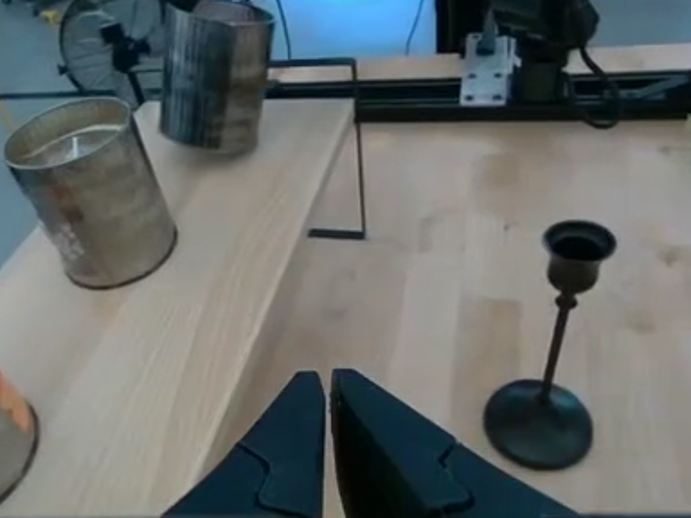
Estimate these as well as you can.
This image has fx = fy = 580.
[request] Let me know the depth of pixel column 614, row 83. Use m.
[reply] 0.704
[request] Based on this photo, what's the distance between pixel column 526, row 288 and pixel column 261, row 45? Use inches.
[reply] 11.5
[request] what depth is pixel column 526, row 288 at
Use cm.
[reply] 51.5
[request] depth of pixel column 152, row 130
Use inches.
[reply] 19.0
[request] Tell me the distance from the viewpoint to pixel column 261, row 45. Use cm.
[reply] 40.8
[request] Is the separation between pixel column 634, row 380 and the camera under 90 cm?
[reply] yep
